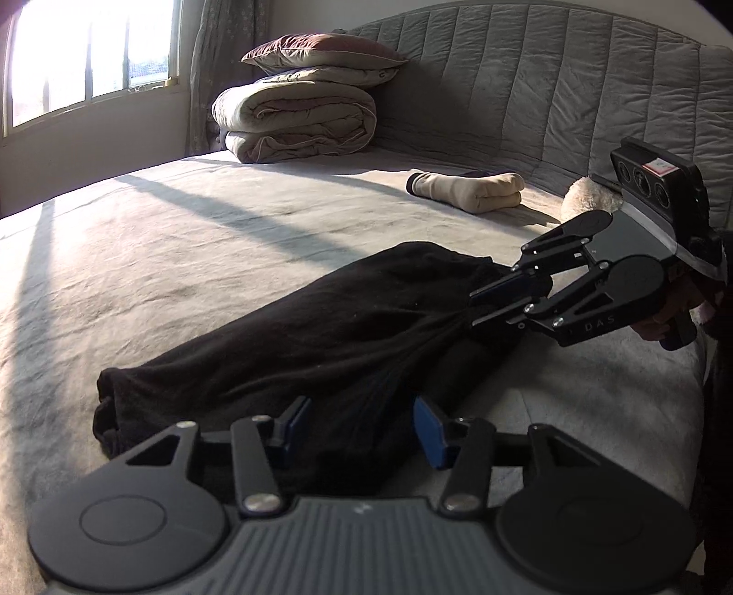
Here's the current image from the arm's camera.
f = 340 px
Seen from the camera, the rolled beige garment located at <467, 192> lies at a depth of 552 millimetres.
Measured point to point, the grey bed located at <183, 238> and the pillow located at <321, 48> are 876 millimetres apart.
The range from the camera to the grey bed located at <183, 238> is 432 millimetres.
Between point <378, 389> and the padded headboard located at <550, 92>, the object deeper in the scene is the padded headboard located at <550, 92>.
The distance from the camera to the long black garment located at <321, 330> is 241 millimetres.
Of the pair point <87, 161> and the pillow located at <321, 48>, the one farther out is point <87, 161>.
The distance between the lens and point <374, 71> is 1038 millimetres.
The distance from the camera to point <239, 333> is 224 millimetres.
